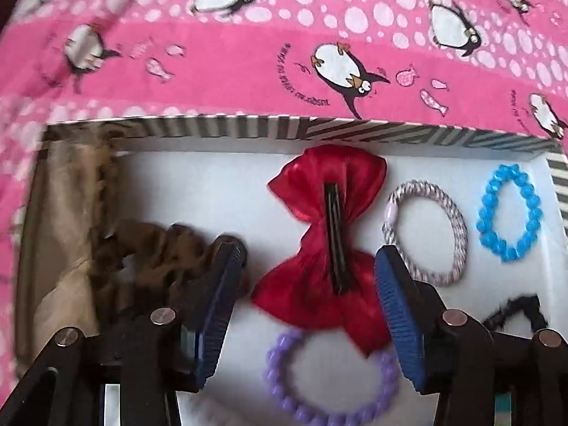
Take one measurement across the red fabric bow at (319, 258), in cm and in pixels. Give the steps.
Actual size: about 9.2 cm
Edge pixels: (317, 147), (321, 329)
Apparent size = sqrt((321 - 317)^2 + (329 - 147)^2) = 182 px
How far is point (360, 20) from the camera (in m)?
0.242
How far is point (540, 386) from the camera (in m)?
0.049
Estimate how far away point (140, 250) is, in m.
0.147
